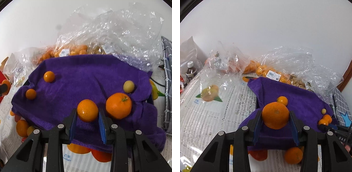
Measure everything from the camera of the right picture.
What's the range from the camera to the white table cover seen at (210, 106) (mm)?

Close to 156 mm.

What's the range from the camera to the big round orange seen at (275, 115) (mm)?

Close to 102 mm.

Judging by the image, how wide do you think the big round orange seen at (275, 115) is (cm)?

4 cm or so.

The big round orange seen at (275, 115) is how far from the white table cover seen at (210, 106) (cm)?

roughly 17 cm

